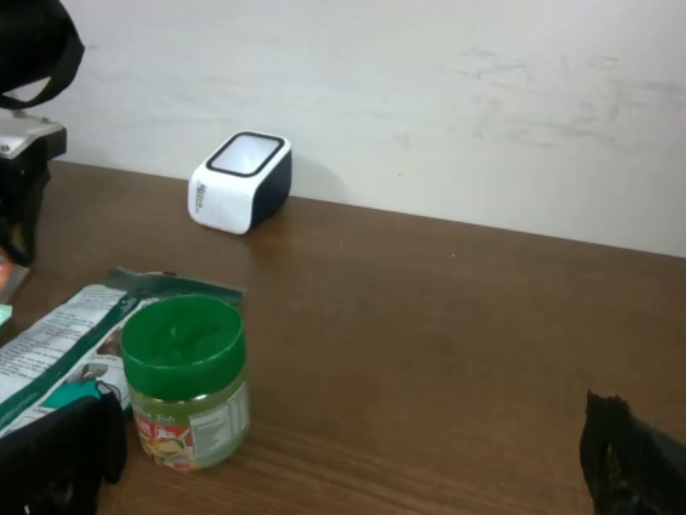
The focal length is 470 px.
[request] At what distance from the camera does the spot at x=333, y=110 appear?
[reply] 59.7 centimetres
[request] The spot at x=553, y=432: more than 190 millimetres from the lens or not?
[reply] yep
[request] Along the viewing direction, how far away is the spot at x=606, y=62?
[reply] 50.3 centimetres
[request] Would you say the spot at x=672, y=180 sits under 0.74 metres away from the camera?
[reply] yep
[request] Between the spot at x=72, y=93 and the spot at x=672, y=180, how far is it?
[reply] 81.2 centimetres
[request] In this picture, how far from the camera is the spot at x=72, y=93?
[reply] 67.6 centimetres
